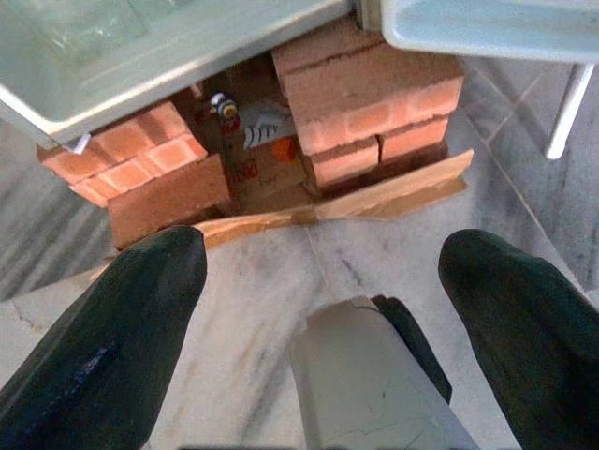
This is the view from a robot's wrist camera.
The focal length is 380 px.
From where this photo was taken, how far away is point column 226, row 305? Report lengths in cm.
Approximately 58.1 cm.

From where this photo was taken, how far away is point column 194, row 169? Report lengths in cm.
Approximately 60.5 cm.

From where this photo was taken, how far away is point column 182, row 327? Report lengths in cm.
Approximately 8.8 cm.

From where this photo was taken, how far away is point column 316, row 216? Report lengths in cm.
Approximately 56.3 cm.

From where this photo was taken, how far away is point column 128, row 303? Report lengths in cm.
Approximately 6.4 cm.

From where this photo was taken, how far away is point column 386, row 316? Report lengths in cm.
Approximately 23.1 cm.

